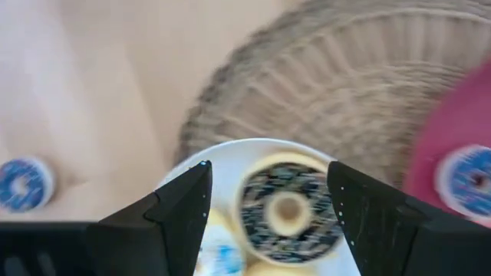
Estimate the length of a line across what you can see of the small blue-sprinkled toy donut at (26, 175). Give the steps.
True span ≈ 4.5 cm
Edge pixels: (27, 158), (27, 210)
Apparent span = 210 - 158 = 52 px
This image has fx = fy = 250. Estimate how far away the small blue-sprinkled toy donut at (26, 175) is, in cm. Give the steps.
Depth = focal length * true span / apparent span = 250 * 4.5 / 52 = 21.6 cm
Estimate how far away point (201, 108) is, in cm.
20.8
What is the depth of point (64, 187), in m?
0.23
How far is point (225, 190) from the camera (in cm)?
18.5
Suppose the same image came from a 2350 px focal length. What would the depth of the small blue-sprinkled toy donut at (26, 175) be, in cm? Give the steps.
Depth = focal length * true span / apparent span = 2350 * 4.5 / 52 = 203.4 cm
